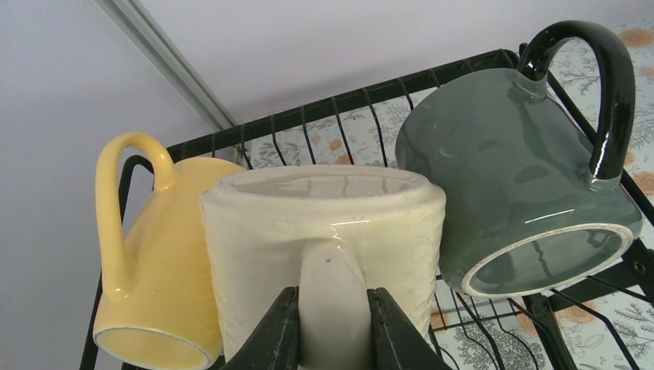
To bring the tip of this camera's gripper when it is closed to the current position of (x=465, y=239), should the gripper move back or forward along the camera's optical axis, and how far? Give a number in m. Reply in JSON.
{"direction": "forward", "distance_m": 0.044}

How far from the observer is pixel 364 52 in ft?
1.678

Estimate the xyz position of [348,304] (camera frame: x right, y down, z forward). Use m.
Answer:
(0.005, 0.027, 0.076)

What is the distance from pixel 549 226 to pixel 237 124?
581 mm

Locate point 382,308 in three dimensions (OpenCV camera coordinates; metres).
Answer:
(0.012, 0.028, 0.075)

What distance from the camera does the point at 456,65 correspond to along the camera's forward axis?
0.225 m

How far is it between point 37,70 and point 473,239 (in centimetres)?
46.6

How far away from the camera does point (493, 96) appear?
0.503ft

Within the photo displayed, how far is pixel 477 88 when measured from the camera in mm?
160

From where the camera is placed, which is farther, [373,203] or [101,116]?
[101,116]

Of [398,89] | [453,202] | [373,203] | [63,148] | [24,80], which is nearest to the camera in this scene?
[373,203]

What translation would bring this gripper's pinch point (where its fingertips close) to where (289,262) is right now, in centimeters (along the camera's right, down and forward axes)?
(-1.4, -1.0, 0.9)

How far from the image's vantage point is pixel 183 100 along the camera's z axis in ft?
1.682

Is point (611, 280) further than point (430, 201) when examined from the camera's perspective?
Yes

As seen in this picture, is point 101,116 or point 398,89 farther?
point 101,116

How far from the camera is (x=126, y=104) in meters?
0.442

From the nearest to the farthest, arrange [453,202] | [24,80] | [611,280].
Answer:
1. [453,202]
2. [611,280]
3. [24,80]

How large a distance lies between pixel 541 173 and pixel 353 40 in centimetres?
42.1

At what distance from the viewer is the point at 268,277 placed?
0.108m

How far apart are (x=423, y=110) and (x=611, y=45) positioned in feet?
0.258

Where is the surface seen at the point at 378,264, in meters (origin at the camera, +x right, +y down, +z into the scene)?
(0.016, 0.026, 0.109)

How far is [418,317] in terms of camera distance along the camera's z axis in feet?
0.430

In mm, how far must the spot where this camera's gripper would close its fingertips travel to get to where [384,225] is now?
28

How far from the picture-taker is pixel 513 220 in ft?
0.416

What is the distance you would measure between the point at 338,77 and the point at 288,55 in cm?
9.1

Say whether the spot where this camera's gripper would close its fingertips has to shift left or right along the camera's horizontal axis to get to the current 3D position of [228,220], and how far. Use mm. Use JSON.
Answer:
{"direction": "left", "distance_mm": 35}

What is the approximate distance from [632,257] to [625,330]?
255 mm
